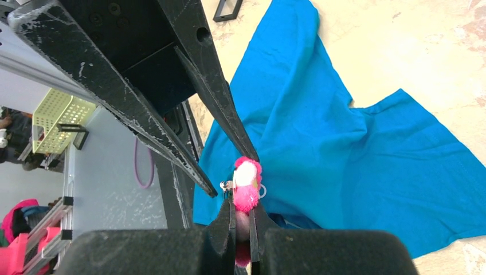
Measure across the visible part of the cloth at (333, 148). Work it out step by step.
Physical size ≈ 40.5 cm
Opposite edges: (241, 63), (441, 247)
Size in pixels = √((441 − 241)² + (247 − 63)²) = 272 px
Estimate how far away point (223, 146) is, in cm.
45.2
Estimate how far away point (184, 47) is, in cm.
13.1
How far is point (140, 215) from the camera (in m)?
0.537
